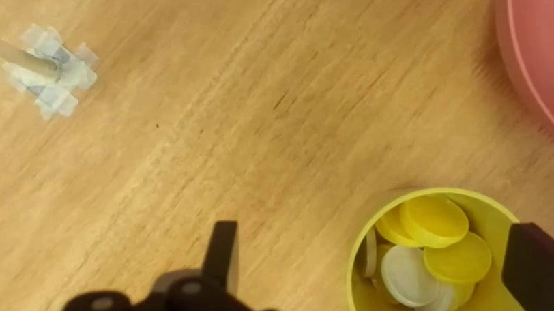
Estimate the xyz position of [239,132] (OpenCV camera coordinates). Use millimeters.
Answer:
(-21, -13, 284)

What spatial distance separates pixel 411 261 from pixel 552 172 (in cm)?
10.3

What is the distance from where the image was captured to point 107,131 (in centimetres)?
28.8

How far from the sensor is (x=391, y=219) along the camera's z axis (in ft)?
0.78

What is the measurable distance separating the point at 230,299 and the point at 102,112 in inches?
8.13

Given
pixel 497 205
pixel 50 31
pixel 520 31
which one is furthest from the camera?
pixel 50 31

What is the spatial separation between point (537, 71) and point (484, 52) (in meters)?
0.03

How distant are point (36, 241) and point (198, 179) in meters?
0.10

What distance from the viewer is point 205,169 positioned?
0.29 m

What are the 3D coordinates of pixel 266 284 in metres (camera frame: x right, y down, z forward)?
(-0.006, 0.076, 0.289)

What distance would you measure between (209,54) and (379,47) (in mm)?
94

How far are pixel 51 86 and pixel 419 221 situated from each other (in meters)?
0.21

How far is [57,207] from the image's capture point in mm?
293

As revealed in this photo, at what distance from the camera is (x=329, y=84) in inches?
11.03

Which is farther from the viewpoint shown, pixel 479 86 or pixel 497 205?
pixel 479 86

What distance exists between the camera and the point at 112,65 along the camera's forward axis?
11.26 inches

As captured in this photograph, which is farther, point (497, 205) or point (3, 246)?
point (3, 246)

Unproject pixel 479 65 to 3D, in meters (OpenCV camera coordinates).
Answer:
(0.110, -0.049, 0.275)

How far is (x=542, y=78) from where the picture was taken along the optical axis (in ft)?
0.88

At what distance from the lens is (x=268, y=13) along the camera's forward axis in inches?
11.01

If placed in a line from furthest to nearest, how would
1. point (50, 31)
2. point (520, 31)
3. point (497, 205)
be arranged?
point (50, 31)
point (520, 31)
point (497, 205)

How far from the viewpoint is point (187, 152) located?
0.29 m

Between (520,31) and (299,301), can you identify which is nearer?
(520,31)
